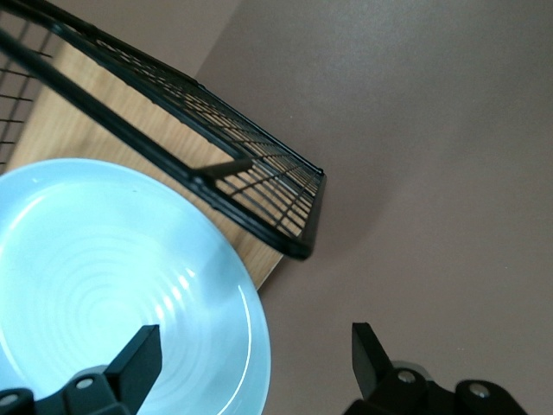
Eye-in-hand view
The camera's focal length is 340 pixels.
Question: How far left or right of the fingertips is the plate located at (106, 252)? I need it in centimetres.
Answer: Approximately 8 centimetres to the left.

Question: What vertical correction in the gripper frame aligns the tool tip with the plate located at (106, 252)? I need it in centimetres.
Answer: It's 4 centimetres up.

